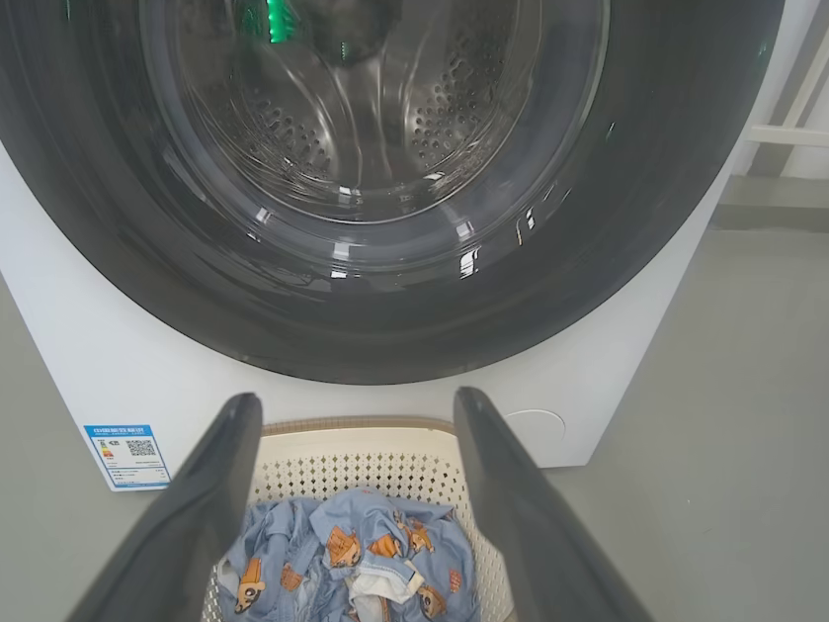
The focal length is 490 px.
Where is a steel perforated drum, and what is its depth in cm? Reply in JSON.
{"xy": [352, 121], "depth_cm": 37.9}
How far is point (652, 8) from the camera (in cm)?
27.9
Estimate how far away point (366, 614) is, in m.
0.437
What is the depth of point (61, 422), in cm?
64.1
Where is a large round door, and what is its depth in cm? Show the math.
Location: (86, 221)
Edges: (24, 178), (712, 178)
Apparent span = 712 - 24 = 688 px
Actual span ≈ 44.5 cm
Distance = focal length · actual span / apparent span = 490 · 44.5 / 688 = 31.7 cm
